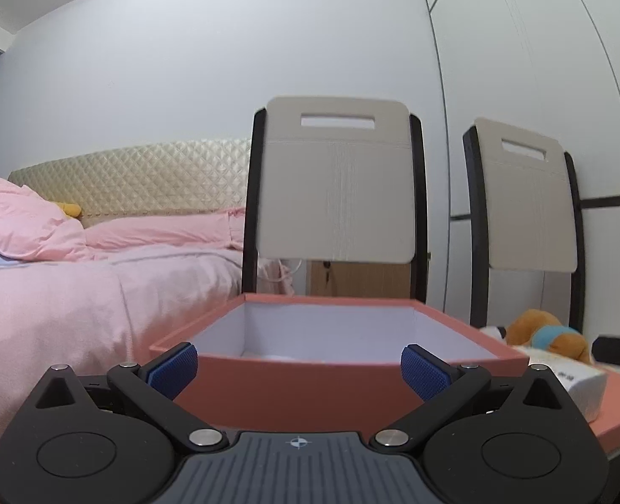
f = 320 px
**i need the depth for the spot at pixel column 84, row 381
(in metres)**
The spot at pixel column 84, row 381 has a depth from the camera of 0.076 metres.

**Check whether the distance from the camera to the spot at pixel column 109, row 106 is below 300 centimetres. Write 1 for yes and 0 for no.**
1

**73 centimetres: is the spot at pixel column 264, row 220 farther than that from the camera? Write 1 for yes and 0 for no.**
0

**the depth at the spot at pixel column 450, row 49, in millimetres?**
From the lens, the spot at pixel column 450, row 49 is about 1262 millimetres away.

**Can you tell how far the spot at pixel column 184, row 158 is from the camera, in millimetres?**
Measured from the camera, the spot at pixel column 184, row 158 is 1305 millimetres away.

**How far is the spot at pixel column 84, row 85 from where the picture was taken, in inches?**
The depth of the spot at pixel column 84, row 85 is 54.1 inches.

